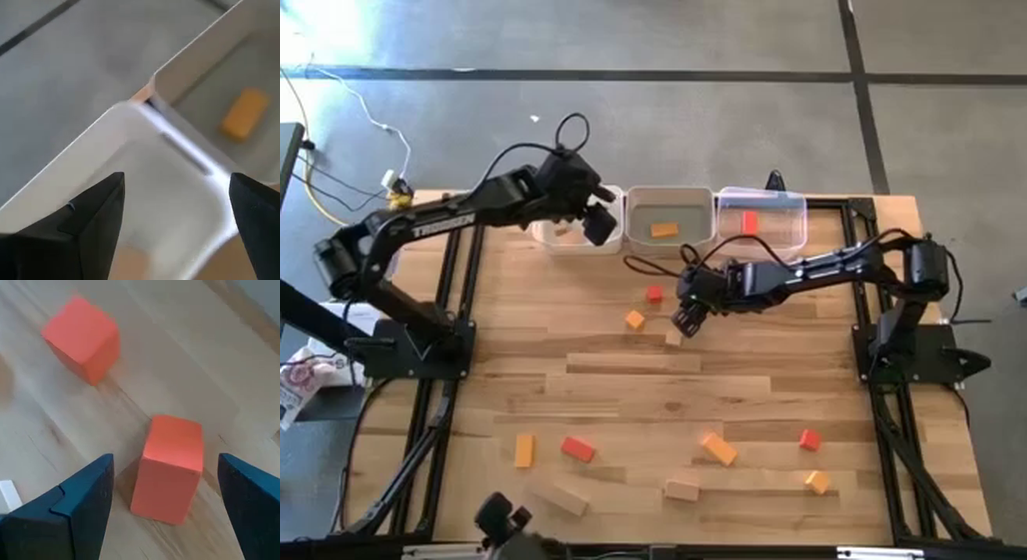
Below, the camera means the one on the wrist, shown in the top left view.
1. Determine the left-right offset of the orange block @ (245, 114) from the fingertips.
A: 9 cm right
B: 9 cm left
A
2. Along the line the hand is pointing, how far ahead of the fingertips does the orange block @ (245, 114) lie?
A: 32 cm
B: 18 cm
B
